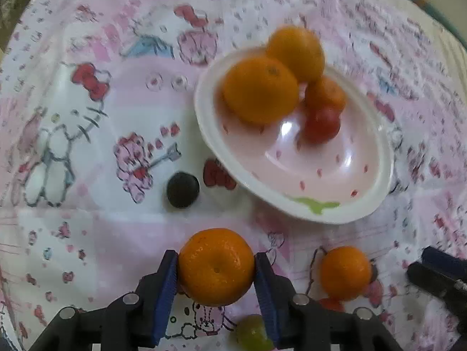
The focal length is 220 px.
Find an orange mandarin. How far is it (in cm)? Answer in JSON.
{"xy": [216, 266], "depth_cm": 10.4}
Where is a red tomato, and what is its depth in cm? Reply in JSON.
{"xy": [321, 124], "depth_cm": 17.0}
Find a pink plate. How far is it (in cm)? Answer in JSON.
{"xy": [339, 172], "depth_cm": 18.2}
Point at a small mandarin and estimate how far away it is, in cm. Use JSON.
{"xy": [344, 273], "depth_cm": 13.1}
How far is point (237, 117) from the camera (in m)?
0.179
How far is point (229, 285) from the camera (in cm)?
10.2
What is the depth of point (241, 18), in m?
0.205
